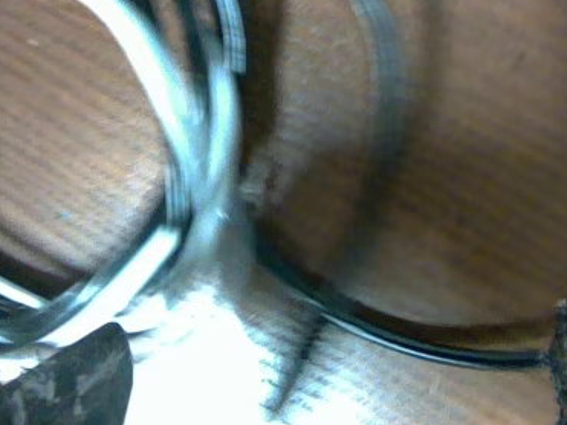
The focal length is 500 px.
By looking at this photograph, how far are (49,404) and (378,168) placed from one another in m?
0.08

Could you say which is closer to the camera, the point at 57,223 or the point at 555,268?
the point at 555,268

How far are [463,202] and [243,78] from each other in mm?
58

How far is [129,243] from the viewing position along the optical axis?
0.422 feet

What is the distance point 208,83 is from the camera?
0.387ft

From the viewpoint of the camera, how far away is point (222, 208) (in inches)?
4.80

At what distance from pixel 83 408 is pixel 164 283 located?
38 mm

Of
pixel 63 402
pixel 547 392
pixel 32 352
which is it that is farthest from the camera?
pixel 32 352

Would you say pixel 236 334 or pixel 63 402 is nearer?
pixel 63 402

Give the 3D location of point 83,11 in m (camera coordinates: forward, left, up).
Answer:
(0.122, 0.048, 0.049)

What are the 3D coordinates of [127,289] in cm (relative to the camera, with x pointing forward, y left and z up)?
(13.0, 3.9, -1.9)

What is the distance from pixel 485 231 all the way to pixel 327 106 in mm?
46

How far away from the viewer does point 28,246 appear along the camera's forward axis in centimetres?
13.5

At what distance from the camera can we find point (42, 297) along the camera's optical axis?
13.6 centimetres

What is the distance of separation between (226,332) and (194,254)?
2.1cm

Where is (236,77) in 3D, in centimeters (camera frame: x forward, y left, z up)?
(11.7, 1.1, 3.2)

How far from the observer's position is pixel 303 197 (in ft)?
0.39

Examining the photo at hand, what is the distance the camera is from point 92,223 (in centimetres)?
13.0

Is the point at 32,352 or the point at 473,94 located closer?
the point at 473,94

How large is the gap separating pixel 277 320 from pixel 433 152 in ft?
0.18

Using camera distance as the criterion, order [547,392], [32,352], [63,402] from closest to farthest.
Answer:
[63,402] → [547,392] → [32,352]

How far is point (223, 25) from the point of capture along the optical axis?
115 millimetres

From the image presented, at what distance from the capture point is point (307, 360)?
0.12 m
